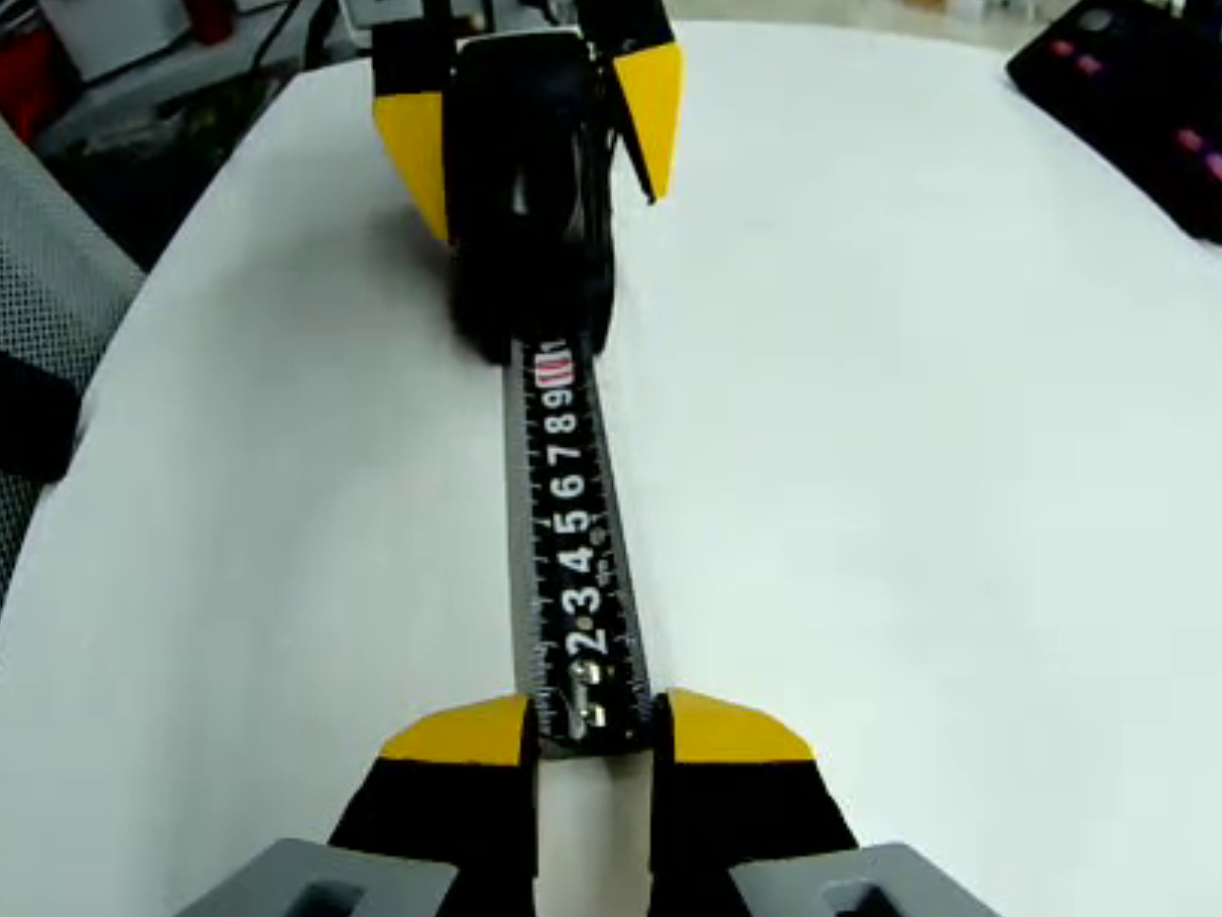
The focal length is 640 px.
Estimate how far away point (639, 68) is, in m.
0.170
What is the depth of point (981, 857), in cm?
9.2
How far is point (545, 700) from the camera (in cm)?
11.7
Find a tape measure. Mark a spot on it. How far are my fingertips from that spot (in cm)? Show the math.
Where the fingertips would meet: pixel (614, 676), depth ≈ 12.5 cm
Tape measure: pixel (585, 676), depth ≈ 12.0 cm
Ahead = object depth − fingertip depth = 12.0 − 12.5 = -0.5 cm
Right of the fingertips ≈ -0.6 cm
Down from the fingertips ≈ -0.3 cm
Straight-line distance = √(ahead² + right² + down²) = √((-0.5)² + (-0.6)² + (-0.3)²) = 0.8 cm
